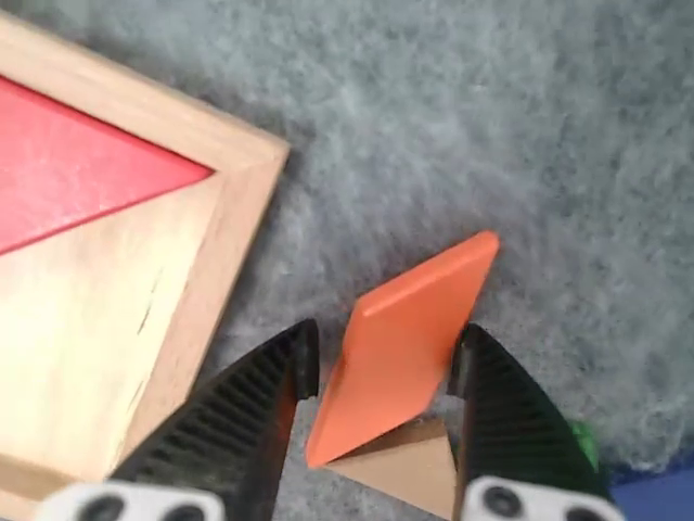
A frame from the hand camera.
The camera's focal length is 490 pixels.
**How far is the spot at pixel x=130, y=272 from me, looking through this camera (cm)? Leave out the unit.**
11.7

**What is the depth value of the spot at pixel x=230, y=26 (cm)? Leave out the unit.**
10.1

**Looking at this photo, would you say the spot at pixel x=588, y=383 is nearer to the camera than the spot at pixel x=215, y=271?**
Nope.

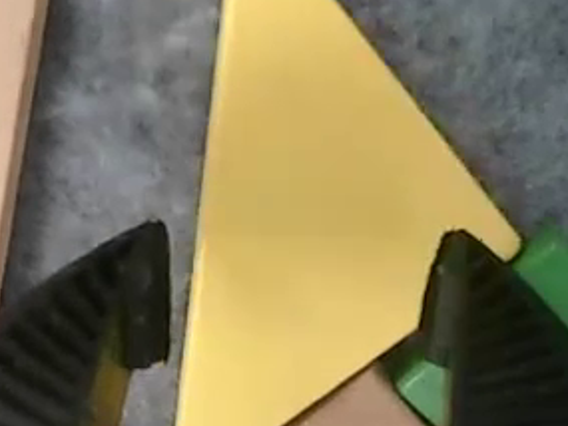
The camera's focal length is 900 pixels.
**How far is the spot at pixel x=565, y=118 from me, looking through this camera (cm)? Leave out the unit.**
14.1

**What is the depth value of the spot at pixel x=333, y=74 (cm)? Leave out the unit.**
12.9

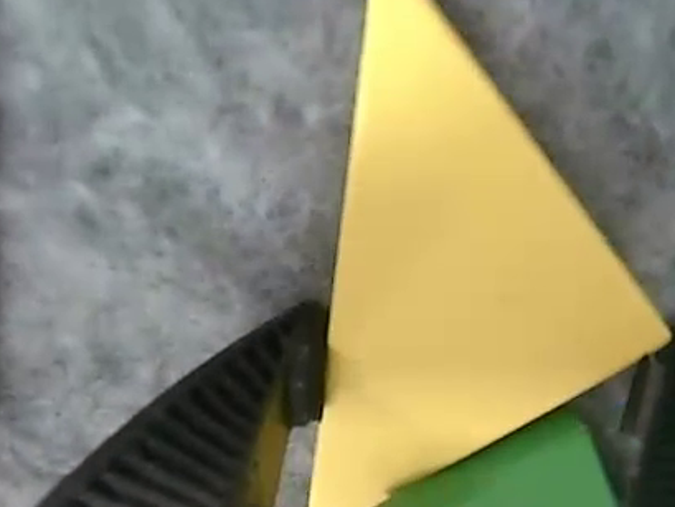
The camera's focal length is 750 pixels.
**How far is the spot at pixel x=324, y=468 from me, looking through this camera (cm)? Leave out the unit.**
12.2

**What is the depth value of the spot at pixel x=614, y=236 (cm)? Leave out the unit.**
10.6

